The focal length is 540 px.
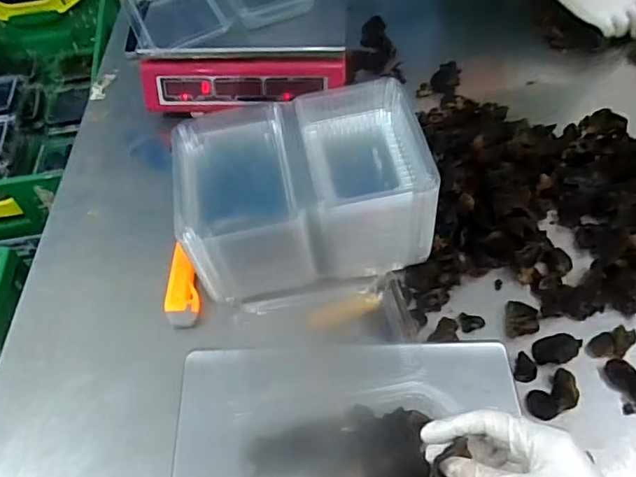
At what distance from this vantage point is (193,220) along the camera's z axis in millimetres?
572

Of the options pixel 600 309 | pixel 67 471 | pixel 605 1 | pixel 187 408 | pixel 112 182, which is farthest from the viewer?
pixel 605 1

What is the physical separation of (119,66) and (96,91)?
0.223 ft

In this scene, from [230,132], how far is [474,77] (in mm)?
633

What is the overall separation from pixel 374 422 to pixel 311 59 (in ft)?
1.765

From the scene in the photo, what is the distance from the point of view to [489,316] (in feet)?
2.098

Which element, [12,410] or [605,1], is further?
[605,1]

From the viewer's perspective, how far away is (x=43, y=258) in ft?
2.287

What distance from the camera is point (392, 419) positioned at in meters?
0.444

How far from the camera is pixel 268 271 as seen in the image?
602 millimetres

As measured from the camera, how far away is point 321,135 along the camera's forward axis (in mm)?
637

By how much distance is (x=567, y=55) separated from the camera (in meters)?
0.930

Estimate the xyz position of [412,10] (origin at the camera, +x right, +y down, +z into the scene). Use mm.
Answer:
(192, -466, 1111)

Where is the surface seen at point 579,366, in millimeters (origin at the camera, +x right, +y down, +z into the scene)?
(282, 139, 593)

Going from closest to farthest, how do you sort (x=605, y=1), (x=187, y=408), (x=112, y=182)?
(x=187, y=408) < (x=112, y=182) < (x=605, y=1)

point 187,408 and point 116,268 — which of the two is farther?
point 116,268

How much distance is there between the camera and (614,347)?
0.601 m

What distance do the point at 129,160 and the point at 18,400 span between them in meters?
0.364

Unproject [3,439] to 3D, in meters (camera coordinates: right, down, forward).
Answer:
(-0.333, 0.213, 0.566)

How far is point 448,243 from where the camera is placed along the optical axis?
2.172 feet

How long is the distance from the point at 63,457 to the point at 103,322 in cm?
15.4

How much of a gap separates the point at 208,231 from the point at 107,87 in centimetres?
47.5
